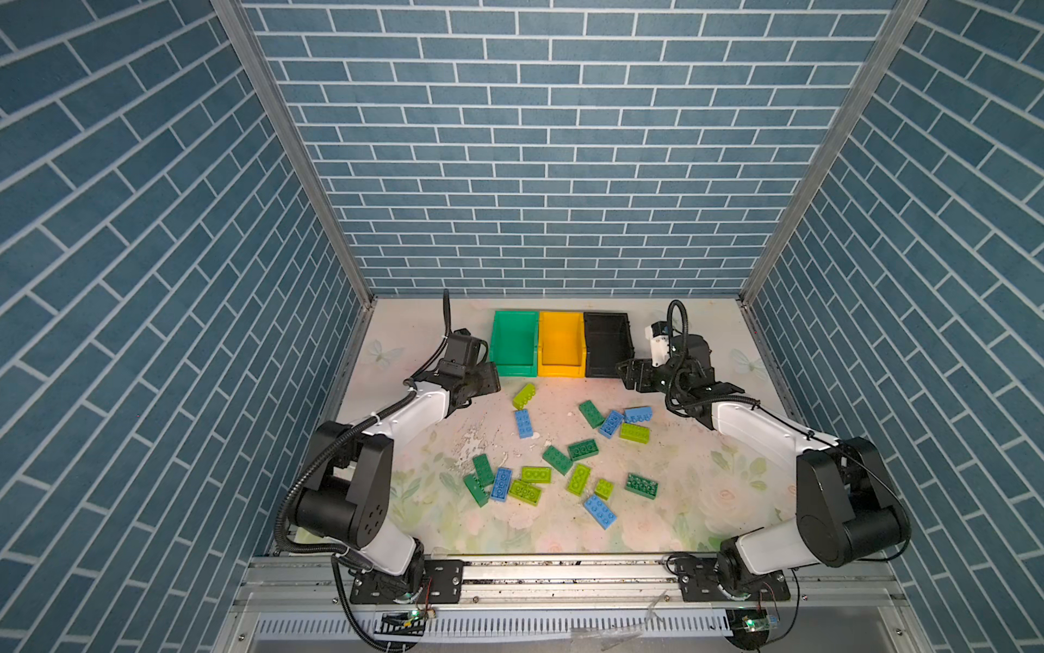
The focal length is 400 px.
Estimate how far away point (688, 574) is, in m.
0.757
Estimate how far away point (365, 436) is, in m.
0.492
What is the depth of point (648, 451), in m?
0.923
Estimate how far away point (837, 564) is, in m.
0.447
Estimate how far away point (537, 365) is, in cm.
101.1
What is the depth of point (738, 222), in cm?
107.8
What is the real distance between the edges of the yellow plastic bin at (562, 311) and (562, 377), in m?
0.192
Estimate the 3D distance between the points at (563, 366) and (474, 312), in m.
0.346
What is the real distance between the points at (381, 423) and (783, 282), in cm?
108.6
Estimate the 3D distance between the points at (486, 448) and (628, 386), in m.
0.359
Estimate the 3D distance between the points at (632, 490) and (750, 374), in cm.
47.2
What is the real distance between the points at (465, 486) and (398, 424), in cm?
39.8
